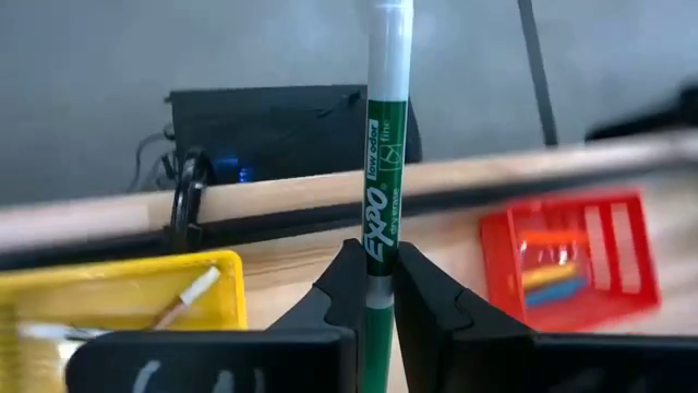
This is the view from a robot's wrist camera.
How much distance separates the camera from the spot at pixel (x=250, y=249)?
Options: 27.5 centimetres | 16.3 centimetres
27.5 centimetres
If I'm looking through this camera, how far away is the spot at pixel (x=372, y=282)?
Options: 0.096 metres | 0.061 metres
0.096 metres
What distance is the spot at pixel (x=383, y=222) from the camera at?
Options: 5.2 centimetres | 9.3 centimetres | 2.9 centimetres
9.3 centimetres
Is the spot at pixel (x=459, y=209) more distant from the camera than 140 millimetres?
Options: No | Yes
Yes
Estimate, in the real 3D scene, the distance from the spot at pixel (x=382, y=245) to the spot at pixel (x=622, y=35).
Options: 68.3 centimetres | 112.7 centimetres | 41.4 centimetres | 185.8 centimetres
185.8 centimetres
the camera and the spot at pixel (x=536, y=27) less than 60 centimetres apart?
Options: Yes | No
No
